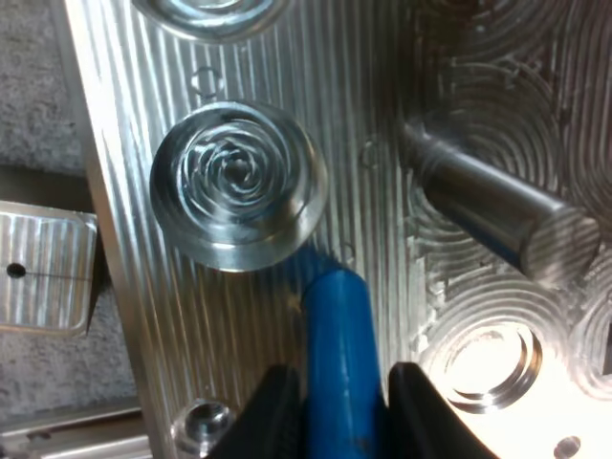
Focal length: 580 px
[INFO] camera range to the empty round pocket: 0.141m
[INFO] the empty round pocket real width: 0.041m
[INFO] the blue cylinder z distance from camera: 0.113m
